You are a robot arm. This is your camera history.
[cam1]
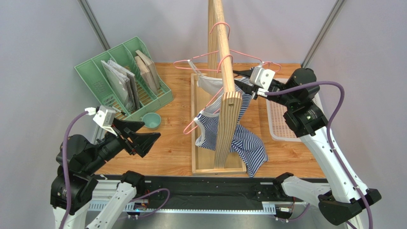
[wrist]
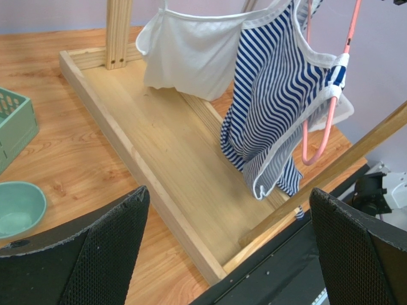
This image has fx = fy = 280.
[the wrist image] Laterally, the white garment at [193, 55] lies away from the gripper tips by 64 mm left.
